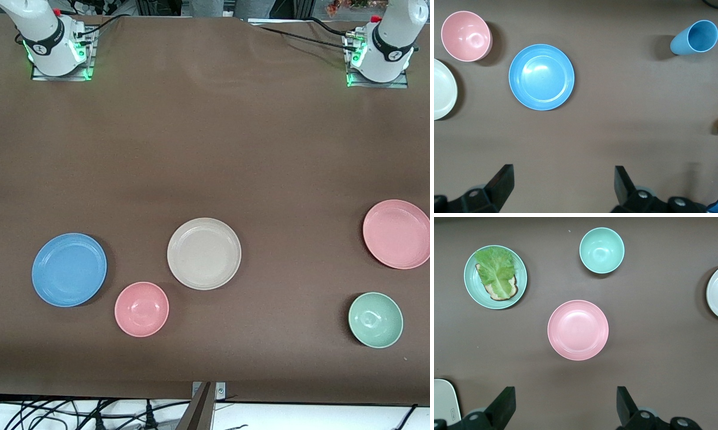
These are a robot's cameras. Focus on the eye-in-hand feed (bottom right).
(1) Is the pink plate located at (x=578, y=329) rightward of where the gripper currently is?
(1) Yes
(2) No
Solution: 1
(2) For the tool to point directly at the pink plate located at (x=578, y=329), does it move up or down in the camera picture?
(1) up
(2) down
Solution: 1
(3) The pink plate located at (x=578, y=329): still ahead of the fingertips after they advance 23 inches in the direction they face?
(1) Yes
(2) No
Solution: 2
